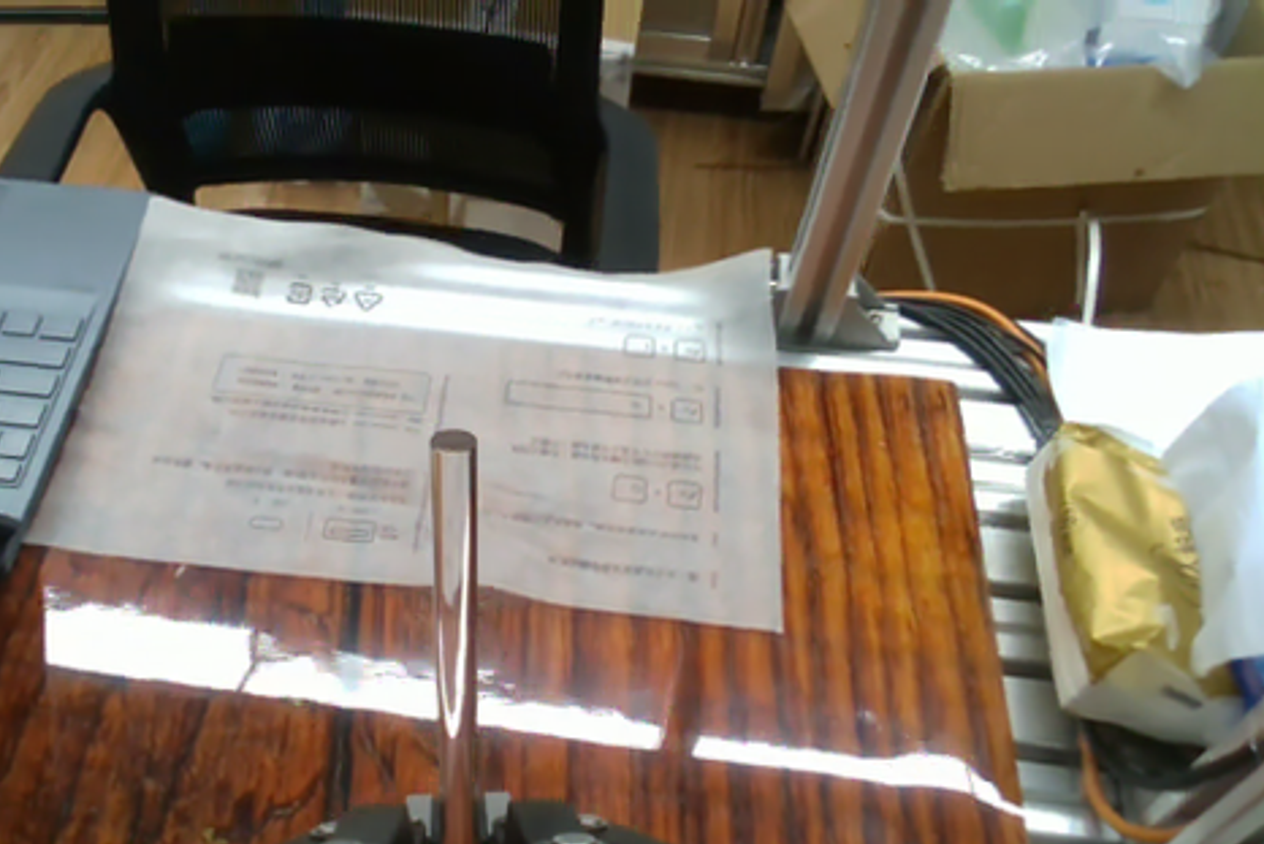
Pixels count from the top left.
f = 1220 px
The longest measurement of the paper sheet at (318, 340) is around 33.9cm.
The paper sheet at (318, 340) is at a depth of 63.3cm.
